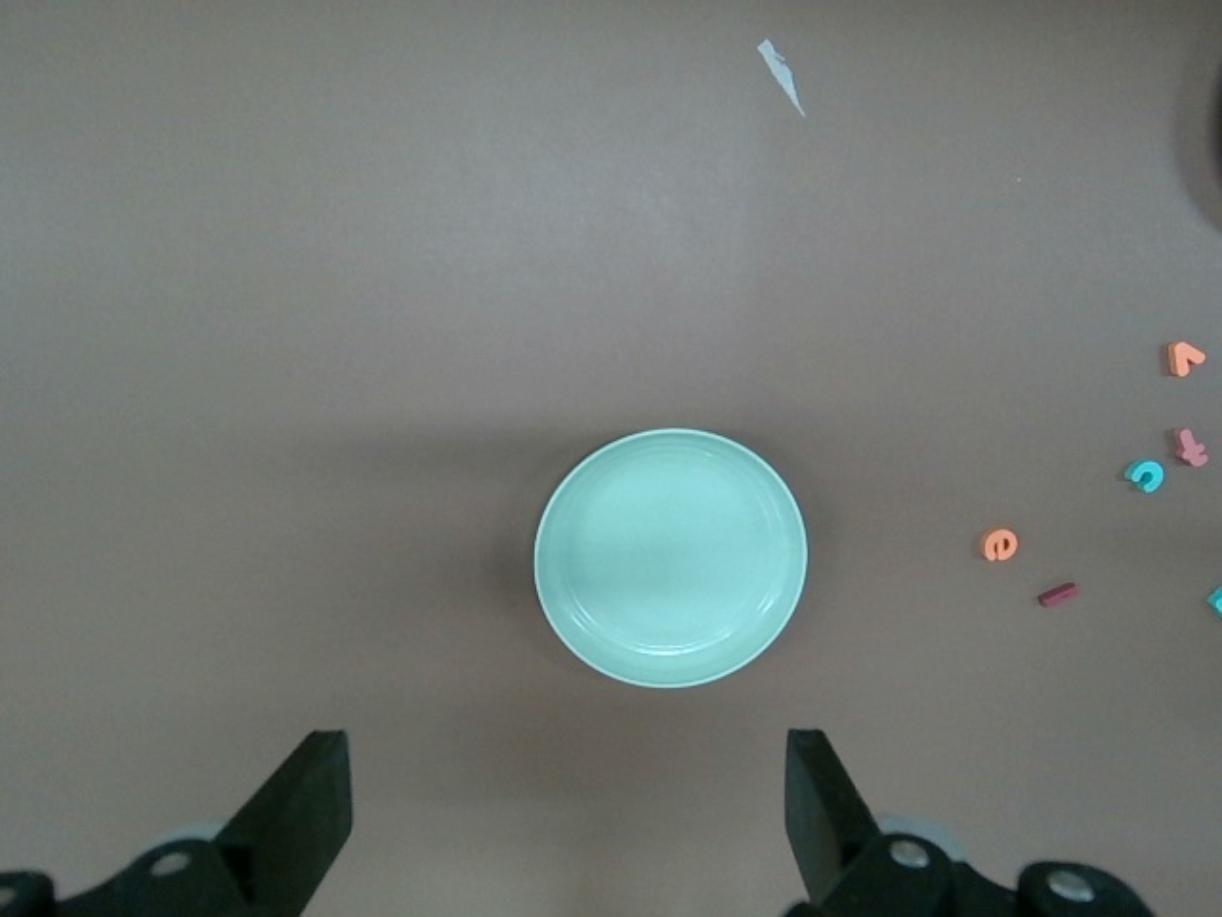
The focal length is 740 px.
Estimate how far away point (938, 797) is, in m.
0.616
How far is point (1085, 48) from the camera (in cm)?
49.8
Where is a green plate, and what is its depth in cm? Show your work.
Pixel: (673, 535)
Opposite edges: (535, 558), (806, 558)
Span in the image = 806 - 535 = 271 px
Actual span ≈ 19.6 cm
Depth = focal length * actual span / span in the image = 740 * 19.6 / 271 = 53.5 cm
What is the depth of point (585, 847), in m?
0.609
